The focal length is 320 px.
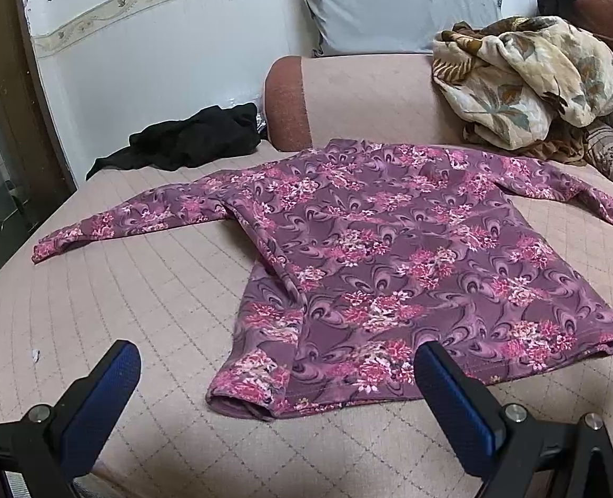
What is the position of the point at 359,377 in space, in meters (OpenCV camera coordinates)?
(0.041, 0.095, 0.228)

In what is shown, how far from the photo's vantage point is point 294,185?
0.49m

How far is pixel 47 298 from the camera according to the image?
35.4cm

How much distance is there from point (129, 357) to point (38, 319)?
38.2 cm

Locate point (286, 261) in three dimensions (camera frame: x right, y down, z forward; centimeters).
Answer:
(-2.1, 1.3, 33.9)

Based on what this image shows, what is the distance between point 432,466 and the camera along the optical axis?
0.578ft

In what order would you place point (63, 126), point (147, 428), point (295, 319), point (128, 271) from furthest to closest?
1. point (63, 126)
2. point (128, 271)
3. point (295, 319)
4. point (147, 428)

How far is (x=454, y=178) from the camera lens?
0.50m

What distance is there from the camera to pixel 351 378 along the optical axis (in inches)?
8.96

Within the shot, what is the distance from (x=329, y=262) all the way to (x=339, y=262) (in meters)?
0.01

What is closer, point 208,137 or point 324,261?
point 324,261

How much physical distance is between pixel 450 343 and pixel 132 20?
1.26 meters

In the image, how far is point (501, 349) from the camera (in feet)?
0.79

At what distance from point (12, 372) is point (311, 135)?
2.553 feet

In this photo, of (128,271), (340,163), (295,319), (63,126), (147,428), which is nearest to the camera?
(147,428)

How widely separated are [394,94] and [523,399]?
0.73m

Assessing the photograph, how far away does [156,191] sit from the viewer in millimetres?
563

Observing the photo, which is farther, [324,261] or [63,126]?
[63,126]

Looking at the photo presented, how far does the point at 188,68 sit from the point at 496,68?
92.9cm

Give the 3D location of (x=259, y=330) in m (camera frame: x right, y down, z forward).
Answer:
(-0.038, 0.066, 0.258)

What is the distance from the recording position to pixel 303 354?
26.5 cm

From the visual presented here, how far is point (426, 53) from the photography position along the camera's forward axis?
0.78 metres

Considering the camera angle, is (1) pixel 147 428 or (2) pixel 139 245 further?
(2) pixel 139 245
